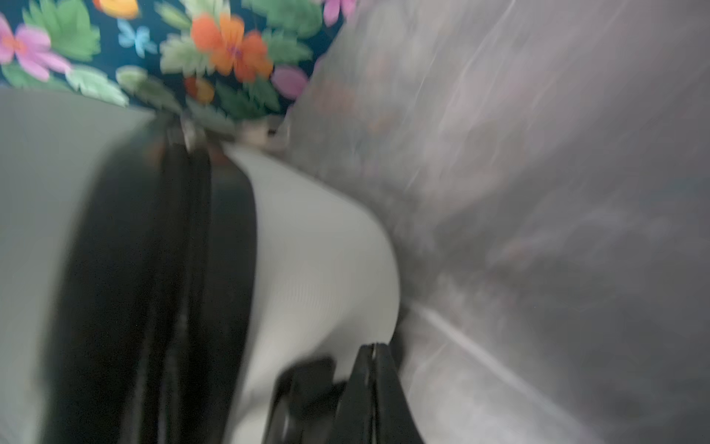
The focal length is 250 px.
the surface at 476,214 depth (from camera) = 12.1 cm
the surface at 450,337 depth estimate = 12.2 cm
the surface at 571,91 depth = 9.8 cm
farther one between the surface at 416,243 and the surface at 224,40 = The surface at 224,40
